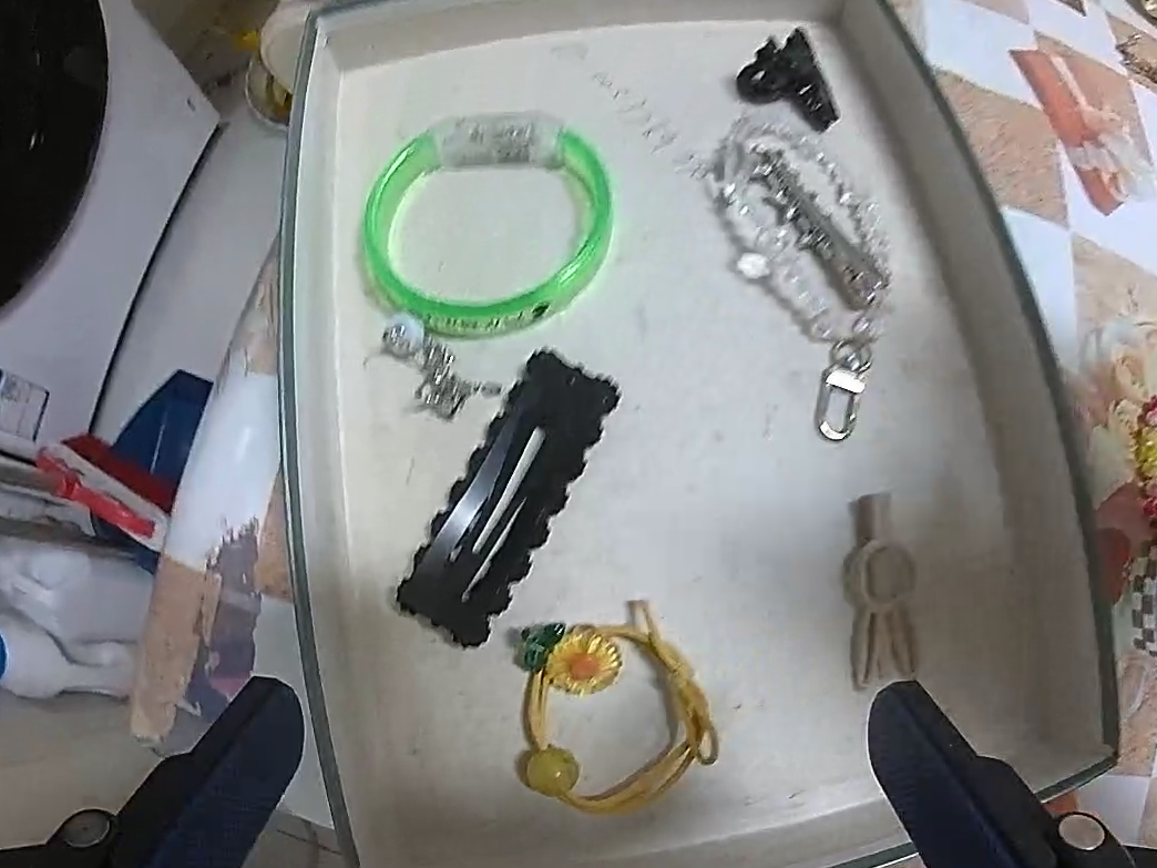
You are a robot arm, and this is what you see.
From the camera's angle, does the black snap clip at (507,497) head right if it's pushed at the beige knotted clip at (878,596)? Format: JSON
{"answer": "yes"}
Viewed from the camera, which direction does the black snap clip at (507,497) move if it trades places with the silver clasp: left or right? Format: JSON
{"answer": "right"}
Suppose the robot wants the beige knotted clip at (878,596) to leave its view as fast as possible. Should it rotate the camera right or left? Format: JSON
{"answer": "left"}
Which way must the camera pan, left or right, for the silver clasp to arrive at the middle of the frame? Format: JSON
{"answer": "right"}
